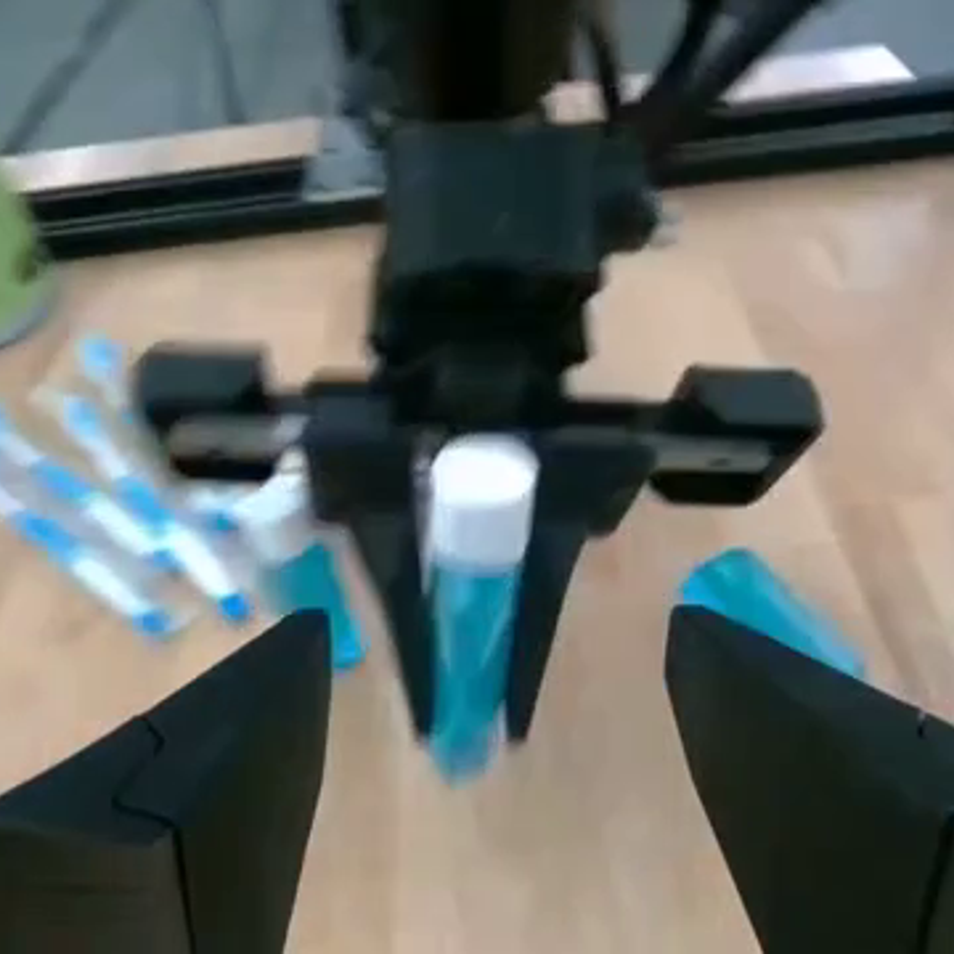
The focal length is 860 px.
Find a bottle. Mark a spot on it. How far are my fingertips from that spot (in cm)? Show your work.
Where the fingertips would meet: pixel (494, 635), depth ≈ 11.0 cm
Bottle: pixel (467, 597), depth ≈ 19.1 cm
Forward = object depth − fingertip depth = 19.1 − 11.0 = 8.1 cm
Right of the fingertips ≈ 0.2 cm
Down from the fingertips ≈ 0.6 cm
Distance = √(forward² + right² + down²) = √(8.1² + 0.2² + 0.6²) = 8.1 cm
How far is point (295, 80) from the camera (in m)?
2.830
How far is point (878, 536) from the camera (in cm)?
35.5
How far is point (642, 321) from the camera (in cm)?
47.1
